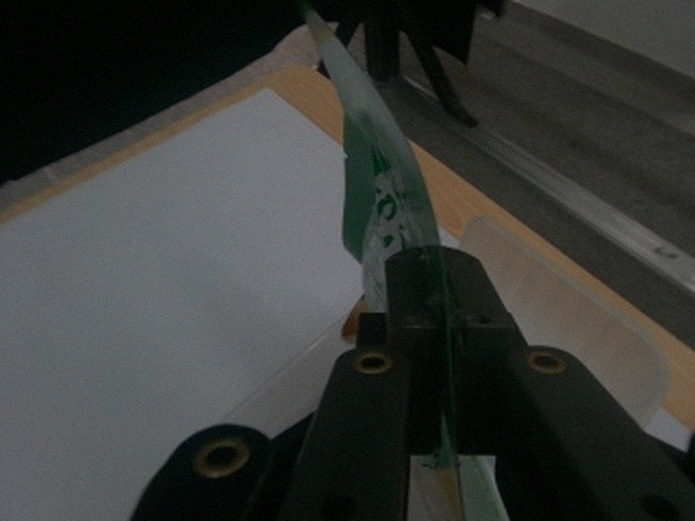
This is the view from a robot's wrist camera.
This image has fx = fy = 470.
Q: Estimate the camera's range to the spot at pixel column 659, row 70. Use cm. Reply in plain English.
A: About 134.8 cm from the camera.
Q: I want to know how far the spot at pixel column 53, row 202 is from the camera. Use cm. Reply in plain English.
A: Looks like 42.0 cm.
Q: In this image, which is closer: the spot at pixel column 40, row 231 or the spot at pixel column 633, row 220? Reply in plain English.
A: The spot at pixel column 40, row 231 is the nearer one.
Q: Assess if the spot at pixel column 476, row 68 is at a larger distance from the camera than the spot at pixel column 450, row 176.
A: yes
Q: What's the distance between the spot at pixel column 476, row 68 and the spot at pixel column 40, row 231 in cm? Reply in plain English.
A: My estimate is 144.7 cm.
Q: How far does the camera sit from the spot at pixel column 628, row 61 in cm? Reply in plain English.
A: 140.7 cm, roughly.
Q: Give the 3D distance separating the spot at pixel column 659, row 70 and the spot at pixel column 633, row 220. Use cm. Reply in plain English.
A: 57.2 cm or so.
